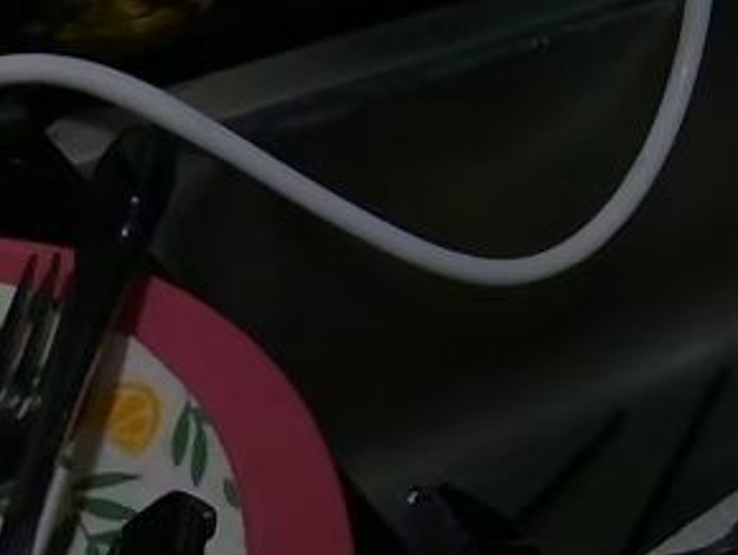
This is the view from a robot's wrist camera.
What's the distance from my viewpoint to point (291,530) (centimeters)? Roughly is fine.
13 centimeters
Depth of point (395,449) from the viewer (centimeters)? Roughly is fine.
47 centimeters
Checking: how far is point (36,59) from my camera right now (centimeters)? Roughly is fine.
34 centimeters
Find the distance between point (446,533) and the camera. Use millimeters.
103 millimeters
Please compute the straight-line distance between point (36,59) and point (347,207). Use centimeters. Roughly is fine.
12 centimeters
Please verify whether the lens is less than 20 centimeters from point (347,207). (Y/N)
N
